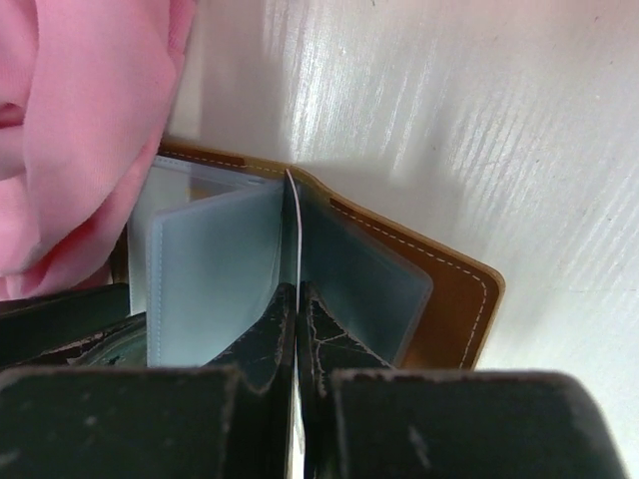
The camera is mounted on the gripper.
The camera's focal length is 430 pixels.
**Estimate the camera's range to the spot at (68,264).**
153 millimetres

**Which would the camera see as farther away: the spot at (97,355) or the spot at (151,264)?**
the spot at (97,355)

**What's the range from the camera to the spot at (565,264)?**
150 millimetres

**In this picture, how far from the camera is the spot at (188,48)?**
146 millimetres

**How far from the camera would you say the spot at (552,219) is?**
145 millimetres

